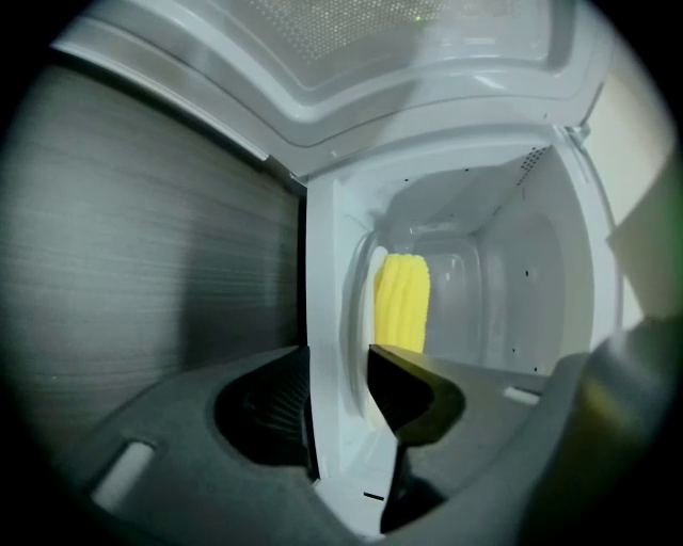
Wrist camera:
Operator: How far away does the yellow corn @ <402, 304> sit from the point where this was shot? A rough figure will do.
Robot: approx. 12cm
Operator: How far back from the lens is the spot at pixel <260, 341>? A rough figure will do.
Robot: approx. 11cm
Operator: Is the camera more than 5cm away from the spot at pixel <233, 293>?
Robot: yes
Operator: So is the spot at pixel <342, 209> further from the camera than 5.7cm, would you say?
Robot: yes
